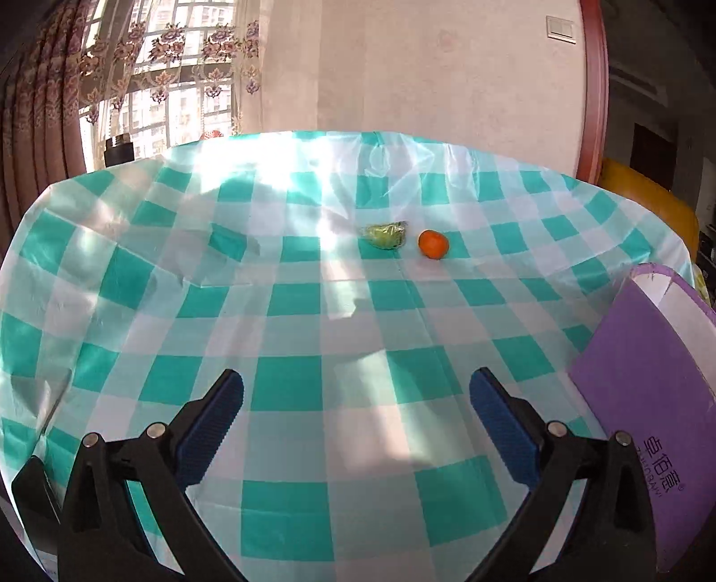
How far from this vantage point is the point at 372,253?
39.0cm

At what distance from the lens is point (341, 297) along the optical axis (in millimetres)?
305

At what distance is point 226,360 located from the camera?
0.726 ft

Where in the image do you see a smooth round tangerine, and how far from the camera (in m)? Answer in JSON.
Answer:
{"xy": [433, 244], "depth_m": 0.369}

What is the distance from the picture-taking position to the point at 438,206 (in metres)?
0.43

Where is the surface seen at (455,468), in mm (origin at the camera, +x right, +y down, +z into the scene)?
(67, 117, 151)

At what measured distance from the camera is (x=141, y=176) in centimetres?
27.6

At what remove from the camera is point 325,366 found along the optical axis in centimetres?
22.5

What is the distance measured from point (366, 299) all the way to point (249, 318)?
128 mm

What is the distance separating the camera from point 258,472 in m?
0.15

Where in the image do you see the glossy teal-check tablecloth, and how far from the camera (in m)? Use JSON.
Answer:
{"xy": [287, 394], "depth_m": 0.199}

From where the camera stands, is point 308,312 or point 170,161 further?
point 170,161

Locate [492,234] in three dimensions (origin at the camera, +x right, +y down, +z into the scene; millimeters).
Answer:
(222, -99, 407)

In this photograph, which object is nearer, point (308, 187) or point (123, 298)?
point (123, 298)

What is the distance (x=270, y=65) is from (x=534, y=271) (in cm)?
111.7

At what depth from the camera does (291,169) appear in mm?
396

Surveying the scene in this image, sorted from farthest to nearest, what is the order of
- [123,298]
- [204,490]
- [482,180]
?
1. [482,180]
2. [123,298]
3. [204,490]

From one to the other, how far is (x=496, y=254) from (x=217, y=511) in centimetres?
46.0

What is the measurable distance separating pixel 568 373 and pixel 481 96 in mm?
790
